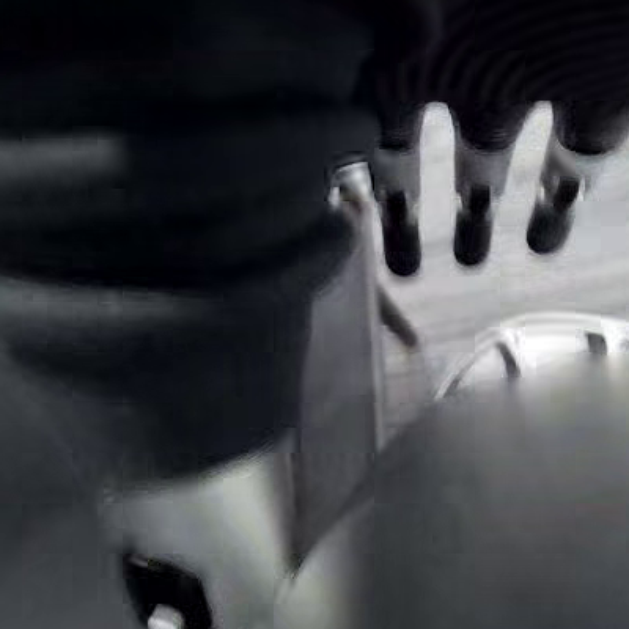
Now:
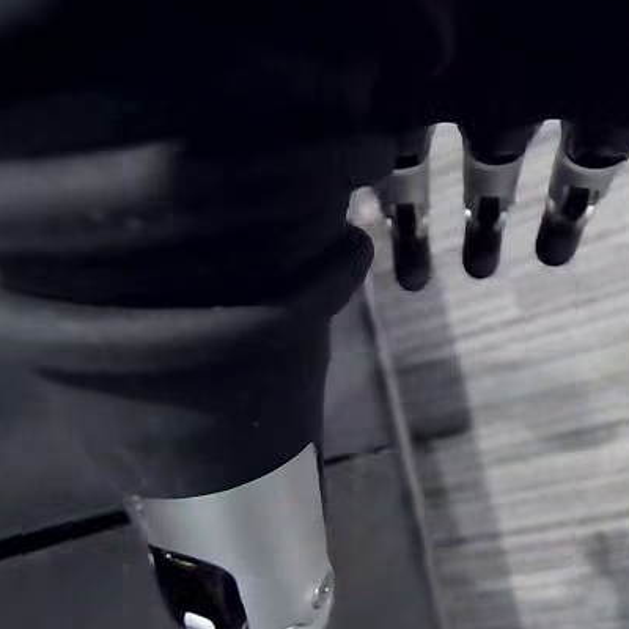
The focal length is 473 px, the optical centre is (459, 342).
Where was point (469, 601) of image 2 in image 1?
out of view
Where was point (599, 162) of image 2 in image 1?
on the gripper
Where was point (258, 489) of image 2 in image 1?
on the gripper
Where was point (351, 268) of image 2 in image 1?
on the gripper
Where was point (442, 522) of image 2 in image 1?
out of view
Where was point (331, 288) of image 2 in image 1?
on the gripper
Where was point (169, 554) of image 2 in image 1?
on the gripper
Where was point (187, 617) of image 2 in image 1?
on the gripper
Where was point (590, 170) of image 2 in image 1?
on the gripper
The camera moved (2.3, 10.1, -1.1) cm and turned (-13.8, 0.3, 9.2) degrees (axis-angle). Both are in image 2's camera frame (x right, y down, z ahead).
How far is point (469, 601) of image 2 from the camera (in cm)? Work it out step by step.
In image 1: out of view, so can't triangulate
Estimated depth ≈ 60.1 cm
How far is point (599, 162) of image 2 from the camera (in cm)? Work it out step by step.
In image 1: it moves with the camera, so can't triangulate
Estimated depth ≈ 11.9 cm
